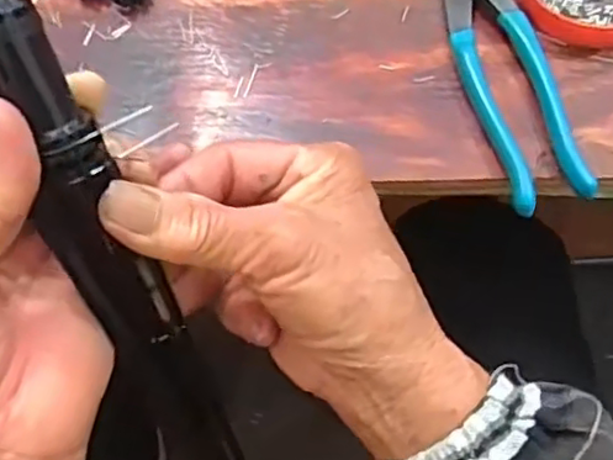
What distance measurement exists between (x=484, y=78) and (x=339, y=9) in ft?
0.281

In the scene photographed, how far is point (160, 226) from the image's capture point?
0.244m

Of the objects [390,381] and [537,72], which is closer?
[390,381]

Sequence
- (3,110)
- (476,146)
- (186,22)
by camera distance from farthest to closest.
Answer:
(186,22), (476,146), (3,110)

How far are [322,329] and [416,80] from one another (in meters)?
0.164

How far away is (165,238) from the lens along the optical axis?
244mm

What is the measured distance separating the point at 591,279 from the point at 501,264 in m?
0.578

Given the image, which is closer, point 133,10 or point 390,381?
point 390,381

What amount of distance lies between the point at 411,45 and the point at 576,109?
0.287ft

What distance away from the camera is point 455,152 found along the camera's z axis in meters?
0.346

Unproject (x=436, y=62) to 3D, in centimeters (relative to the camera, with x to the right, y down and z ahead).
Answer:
(6.4, -8.3, 36.6)

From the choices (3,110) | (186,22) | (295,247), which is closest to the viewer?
(3,110)

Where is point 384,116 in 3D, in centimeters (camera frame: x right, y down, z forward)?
(3.8, -5.4, 35.8)

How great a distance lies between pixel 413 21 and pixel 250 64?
0.278 ft

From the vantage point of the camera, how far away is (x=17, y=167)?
220 mm

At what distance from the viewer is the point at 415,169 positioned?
0.347m

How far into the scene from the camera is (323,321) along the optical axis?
0.247 m

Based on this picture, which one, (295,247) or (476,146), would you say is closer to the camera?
(295,247)

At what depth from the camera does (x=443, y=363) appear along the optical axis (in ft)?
0.835

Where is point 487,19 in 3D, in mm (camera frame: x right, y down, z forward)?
(92, -107, 371)

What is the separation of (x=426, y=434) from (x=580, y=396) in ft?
0.192

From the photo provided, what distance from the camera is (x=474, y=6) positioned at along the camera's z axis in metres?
0.372

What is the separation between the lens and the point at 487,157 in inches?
13.44
